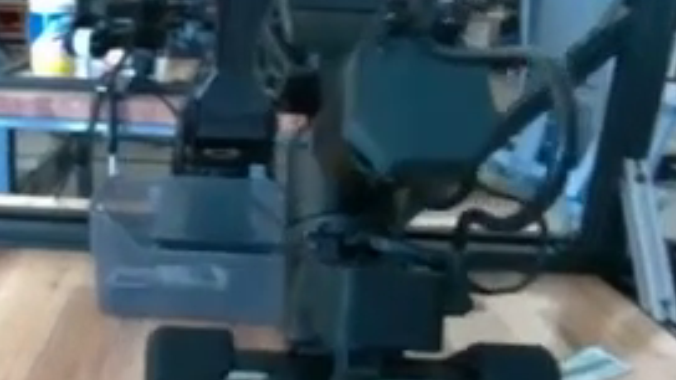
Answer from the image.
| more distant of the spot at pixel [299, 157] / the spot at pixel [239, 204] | the spot at pixel [239, 204] |
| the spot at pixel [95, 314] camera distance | 61 cm |
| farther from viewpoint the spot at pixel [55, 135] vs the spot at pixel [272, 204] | the spot at pixel [55, 135] |
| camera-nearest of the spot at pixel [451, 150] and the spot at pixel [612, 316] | the spot at pixel [451, 150] |
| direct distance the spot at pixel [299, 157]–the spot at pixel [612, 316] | 43 cm |
